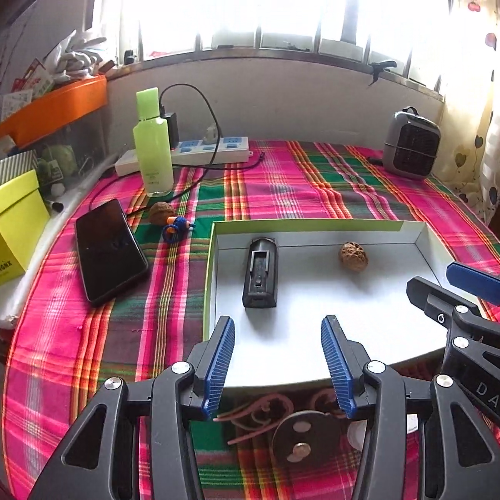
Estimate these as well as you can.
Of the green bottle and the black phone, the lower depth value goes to the black phone.
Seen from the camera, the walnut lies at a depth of 21.3 cm.
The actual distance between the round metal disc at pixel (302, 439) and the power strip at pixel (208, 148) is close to 42.4 cm.
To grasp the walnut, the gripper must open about 2.5 cm.
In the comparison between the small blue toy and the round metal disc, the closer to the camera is the round metal disc.
